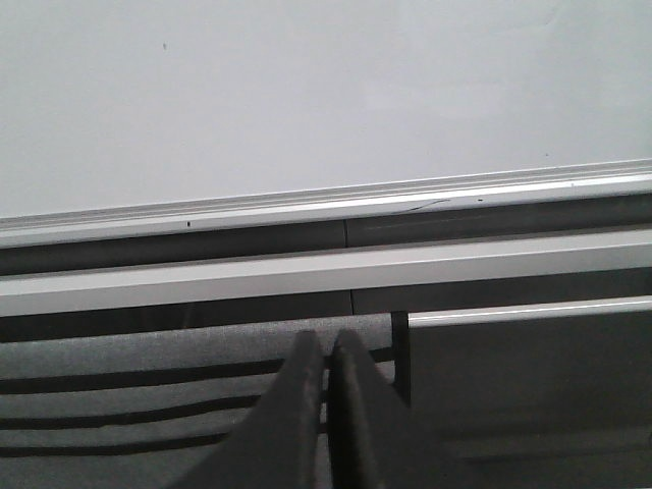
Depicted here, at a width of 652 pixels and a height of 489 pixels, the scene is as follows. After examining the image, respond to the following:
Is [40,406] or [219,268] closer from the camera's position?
[219,268]

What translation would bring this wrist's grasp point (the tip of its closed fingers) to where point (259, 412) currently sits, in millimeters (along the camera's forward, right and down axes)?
(-38, -10, -4)

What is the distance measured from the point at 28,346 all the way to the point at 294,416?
355mm

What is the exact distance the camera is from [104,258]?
32.1cm

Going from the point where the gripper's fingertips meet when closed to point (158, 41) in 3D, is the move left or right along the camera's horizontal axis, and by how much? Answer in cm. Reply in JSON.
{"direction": "left", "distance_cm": 7.8}

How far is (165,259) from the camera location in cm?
32.3

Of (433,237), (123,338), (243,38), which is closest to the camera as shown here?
(243,38)

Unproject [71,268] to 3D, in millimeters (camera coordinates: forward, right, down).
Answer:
(329, -165, 29)

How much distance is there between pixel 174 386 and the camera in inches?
14.85

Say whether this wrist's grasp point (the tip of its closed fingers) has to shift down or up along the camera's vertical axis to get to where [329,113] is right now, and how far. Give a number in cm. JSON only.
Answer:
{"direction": "up", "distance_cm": 9.0}

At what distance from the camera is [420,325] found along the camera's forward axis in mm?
351

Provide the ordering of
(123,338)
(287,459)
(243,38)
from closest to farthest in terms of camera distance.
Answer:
1. (287,459)
2. (243,38)
3. (123,338)

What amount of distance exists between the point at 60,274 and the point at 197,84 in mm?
170

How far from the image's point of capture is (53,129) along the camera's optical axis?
264mm

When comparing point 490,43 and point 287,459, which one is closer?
point 287,459

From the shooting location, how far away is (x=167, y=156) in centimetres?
27.3

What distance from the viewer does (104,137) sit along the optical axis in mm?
266

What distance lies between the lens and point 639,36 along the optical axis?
0.234m

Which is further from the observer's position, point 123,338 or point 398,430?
point 123,338

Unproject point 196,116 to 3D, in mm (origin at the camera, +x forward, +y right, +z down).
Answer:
(259, -67, -55)

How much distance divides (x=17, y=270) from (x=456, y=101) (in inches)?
11.49

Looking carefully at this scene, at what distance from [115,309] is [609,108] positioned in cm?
31.4

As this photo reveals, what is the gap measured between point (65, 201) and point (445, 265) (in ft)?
0.743

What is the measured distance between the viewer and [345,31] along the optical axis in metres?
0.234

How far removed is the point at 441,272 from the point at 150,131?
18.8 cm

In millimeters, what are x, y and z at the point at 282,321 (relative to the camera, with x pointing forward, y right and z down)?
(349, -30, 68)

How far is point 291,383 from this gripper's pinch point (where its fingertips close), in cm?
3.1
